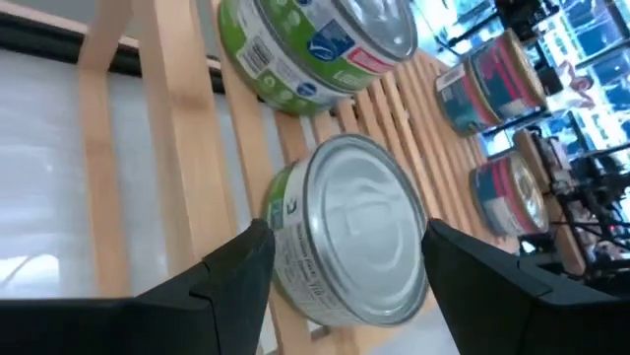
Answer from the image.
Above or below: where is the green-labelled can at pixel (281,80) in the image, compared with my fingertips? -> Above
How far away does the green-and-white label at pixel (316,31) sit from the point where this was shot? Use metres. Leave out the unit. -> 0.131
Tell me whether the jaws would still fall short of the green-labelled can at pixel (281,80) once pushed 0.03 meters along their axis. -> Yes
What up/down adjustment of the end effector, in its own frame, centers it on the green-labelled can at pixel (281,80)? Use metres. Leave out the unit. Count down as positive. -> -0.048
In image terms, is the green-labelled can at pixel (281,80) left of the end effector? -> Yes
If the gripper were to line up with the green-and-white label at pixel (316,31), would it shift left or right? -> left
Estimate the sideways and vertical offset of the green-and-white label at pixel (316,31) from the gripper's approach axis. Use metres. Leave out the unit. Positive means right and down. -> [-0.011, -0.069]
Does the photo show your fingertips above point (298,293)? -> Yes
